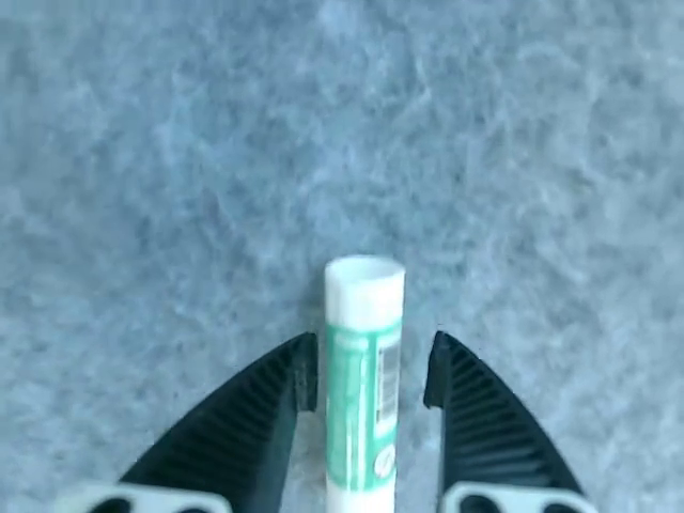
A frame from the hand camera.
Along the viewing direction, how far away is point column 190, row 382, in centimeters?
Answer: 14.4 cm
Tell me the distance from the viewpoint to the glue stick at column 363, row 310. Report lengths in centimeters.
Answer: 11.1 cm
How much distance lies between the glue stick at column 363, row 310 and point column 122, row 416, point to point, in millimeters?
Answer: 89 mm
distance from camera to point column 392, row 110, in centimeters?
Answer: 12.2 cm
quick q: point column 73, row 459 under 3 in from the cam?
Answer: no
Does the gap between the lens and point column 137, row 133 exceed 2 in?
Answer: yes
